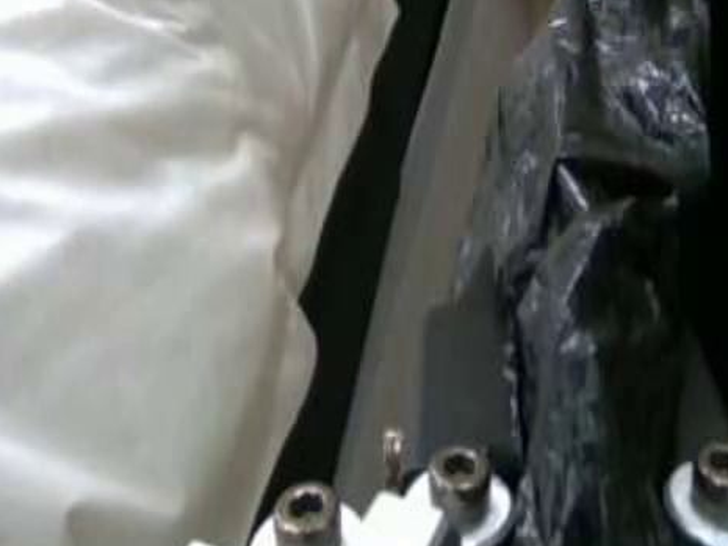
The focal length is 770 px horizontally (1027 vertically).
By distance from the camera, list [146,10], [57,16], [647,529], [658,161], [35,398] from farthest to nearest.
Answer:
[146,10]
[57,16]
[35,398]
[658,161]
[647,529]

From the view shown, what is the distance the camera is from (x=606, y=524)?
0.270ft

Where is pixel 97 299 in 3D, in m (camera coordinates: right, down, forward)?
(-0.112, 0.009, 0.343)

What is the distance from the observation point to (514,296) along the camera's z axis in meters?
0.11

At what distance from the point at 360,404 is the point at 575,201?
526 mm

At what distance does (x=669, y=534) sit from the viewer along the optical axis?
8.5 centimetres

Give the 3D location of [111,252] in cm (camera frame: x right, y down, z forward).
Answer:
(-11.0, -0.7, 35.6)

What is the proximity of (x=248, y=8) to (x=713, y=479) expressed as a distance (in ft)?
1.59

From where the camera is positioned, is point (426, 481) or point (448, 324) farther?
point (448, 324)

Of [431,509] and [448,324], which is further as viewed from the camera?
[448,324]

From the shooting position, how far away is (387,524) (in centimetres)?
8.9

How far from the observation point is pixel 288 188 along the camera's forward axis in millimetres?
520

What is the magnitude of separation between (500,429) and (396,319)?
1.911 feet

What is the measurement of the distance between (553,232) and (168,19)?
0.39m

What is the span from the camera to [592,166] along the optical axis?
106 millimetres

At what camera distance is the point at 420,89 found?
88.9cm

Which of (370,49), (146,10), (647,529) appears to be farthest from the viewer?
(370,49)

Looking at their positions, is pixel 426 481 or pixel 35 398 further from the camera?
pixel 35 398

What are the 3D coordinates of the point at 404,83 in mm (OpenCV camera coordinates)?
(48, -159, 852)

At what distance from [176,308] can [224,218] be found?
0.06 metres

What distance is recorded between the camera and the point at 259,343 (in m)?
0.41

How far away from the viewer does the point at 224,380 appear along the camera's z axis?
15.02 inches

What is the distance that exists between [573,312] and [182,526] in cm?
27.5
